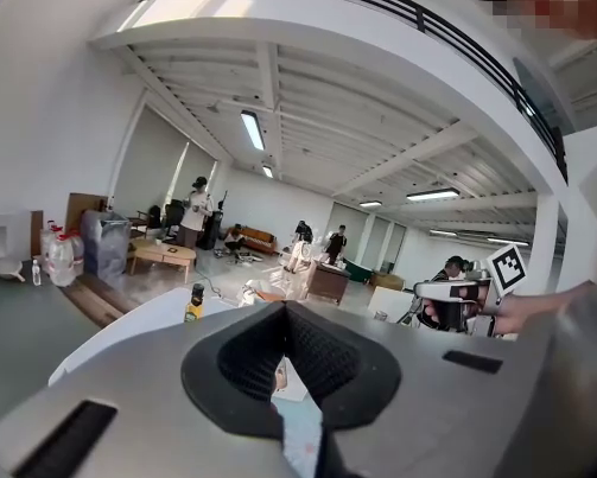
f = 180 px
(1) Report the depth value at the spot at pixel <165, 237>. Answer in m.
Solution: ~3.03 m
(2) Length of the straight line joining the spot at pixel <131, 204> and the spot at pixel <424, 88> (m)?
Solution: ~4.22 m
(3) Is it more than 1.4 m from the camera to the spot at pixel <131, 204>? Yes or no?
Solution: yes
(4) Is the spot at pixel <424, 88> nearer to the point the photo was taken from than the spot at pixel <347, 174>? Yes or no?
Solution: yes
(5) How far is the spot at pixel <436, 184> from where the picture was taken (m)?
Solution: ~2.17 m
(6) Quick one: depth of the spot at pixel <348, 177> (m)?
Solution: ~4.14 m
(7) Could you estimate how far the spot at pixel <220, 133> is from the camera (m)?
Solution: ~3.53 m
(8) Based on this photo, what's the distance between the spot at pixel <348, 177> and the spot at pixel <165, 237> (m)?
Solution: ~4.30 m
